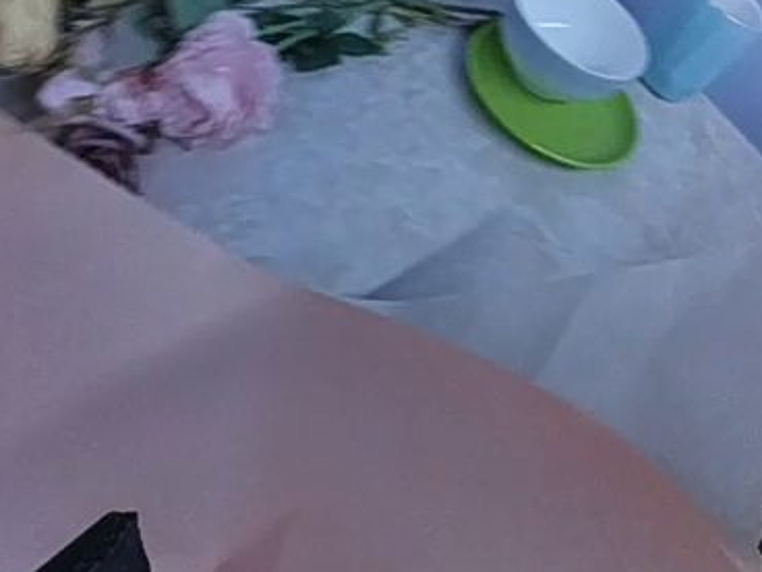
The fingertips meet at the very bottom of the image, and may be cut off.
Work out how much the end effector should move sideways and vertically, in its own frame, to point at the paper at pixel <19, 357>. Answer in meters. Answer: Left: 0.196 m and down: 0.108 m.
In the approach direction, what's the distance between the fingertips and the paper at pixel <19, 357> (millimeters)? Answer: 167 mm.
